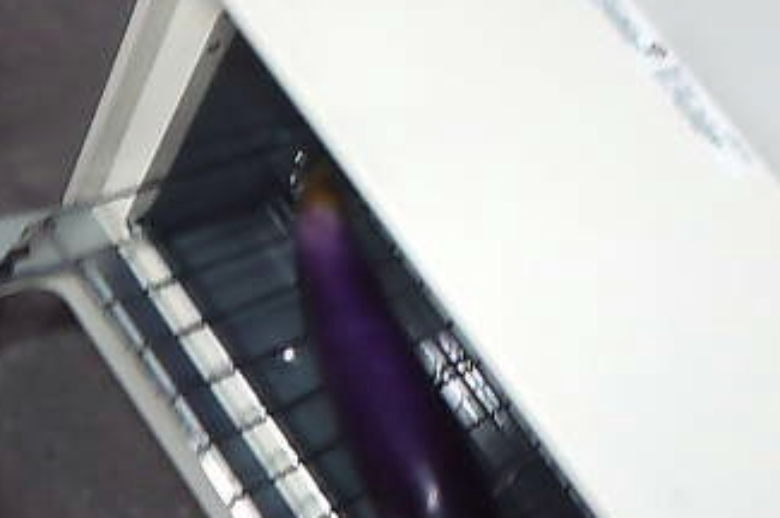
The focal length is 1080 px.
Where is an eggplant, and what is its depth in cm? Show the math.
Position in the image: (409, 447)
Edge pixels: (332, 399), (416, 357)
Span in the image = sqrt((416 - 332)^2 + (399 - 357)^2) = 94 px
Physical span ≈ 3.6 cm
Distance from the camera = focal length * physical span / span in the image = 1080 * 3.6 / 94 = 41.4 cm
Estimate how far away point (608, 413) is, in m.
0.348
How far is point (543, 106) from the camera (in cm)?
42.0
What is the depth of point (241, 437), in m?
0.471
